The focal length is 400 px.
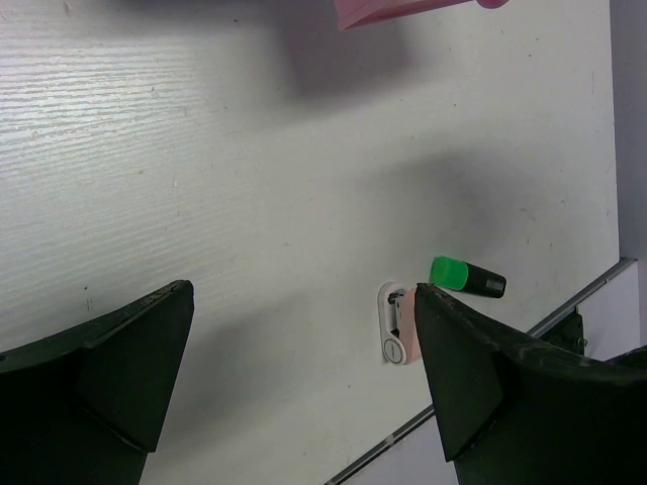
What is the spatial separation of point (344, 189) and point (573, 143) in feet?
1.160

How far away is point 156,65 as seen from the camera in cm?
22.2

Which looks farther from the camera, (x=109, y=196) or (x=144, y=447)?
(x=109, y=196)

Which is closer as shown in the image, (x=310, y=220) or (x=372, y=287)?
(x=310, y=220)

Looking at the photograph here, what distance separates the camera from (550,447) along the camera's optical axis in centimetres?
6.3

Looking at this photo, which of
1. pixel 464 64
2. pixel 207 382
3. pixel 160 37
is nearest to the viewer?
pixel 160 37

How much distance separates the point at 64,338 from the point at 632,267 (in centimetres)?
74.3

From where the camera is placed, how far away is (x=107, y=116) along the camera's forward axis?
0.211 metres

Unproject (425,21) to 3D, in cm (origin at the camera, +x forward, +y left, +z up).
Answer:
(32.9, -9.1, 18.8)

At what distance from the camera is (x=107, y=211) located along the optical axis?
0.706 ft

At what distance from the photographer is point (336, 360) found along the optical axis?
0.309m

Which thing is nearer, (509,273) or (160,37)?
(160,37)

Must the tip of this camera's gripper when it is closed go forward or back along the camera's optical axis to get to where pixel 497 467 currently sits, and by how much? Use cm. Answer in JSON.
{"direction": "back", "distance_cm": 6.9}

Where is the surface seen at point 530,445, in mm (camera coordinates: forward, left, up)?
(68, -37, -35)

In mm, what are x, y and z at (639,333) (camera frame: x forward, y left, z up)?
(640, -527, -143)

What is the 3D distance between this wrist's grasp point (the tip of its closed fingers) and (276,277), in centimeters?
12.8

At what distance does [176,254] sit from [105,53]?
0.115 m

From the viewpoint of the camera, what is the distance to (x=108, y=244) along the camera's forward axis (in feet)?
0.712

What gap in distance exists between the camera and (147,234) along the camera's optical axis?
227 millimetres

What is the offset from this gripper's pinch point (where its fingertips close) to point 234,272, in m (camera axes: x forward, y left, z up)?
(0.109, 0.048, 0.000)

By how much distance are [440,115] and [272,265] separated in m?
0.204

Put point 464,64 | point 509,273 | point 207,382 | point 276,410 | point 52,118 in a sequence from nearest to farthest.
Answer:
point 52,118, point 207,382, point 276,410, point 464,64, point 509,273

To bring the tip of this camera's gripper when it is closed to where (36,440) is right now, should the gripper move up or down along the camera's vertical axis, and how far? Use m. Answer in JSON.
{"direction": "down", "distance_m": 0.017}

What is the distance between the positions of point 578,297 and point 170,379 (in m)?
0.559

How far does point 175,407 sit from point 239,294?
0.261 feet

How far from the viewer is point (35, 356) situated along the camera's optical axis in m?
0.078

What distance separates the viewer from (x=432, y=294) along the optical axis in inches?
5.00
